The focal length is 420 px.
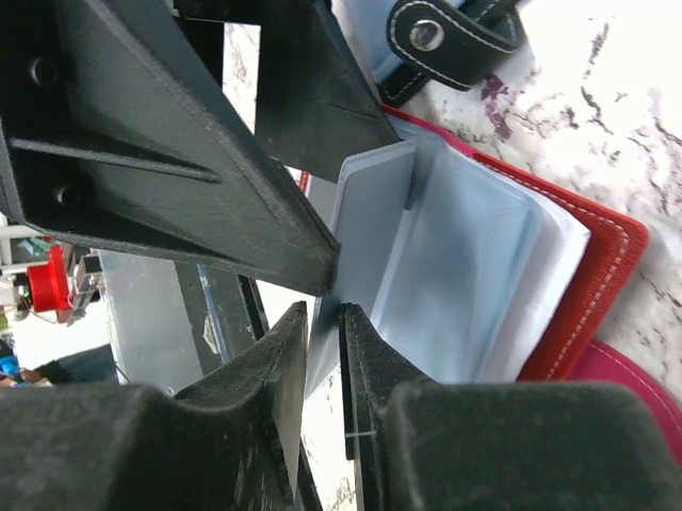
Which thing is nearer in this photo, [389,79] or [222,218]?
[222,218]

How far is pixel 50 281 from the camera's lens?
93.0cm

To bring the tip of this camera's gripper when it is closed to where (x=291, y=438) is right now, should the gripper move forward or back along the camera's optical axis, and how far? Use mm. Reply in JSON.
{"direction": "back", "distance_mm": 57}

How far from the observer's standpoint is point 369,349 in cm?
9.9

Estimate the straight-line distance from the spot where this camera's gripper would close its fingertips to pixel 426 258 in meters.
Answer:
0.047

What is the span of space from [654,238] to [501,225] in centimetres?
4.2

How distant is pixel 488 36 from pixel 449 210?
2.25 inches

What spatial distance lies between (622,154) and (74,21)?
145mm

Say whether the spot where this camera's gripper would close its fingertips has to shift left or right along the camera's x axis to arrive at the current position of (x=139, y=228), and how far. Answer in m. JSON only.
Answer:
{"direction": "left", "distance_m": 0.049}

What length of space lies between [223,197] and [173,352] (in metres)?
0.433

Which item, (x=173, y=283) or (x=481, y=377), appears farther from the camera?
(x=173, y=283)

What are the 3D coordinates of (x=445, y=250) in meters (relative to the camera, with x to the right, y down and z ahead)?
(0.038, -0.003, 0.157)

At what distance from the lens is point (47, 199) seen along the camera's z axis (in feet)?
0.350

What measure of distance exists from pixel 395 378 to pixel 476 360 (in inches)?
3.05

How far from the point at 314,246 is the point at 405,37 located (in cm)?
7.6

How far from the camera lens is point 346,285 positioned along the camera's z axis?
14.7 centimetres

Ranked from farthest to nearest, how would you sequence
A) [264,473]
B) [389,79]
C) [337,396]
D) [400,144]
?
[337,396]
[389,79]
[400,144]
[264,473]

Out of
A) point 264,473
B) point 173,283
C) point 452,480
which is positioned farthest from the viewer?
point 173,283

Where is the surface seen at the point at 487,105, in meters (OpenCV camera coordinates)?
(0.051, -0.055, 0.149)

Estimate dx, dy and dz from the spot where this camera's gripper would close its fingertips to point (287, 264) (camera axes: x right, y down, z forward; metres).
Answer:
(-0.008, -0.018, -0.048)

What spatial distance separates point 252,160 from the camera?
0.092 metres

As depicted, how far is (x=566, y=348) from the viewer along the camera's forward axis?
13.5 cm

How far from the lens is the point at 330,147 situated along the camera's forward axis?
166mm

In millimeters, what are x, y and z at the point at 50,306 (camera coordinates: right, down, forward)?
(-667, 108, 937)

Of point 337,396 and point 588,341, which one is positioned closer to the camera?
point 588,341

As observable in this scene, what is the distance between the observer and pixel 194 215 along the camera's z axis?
10.5cm

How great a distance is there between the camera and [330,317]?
145mm
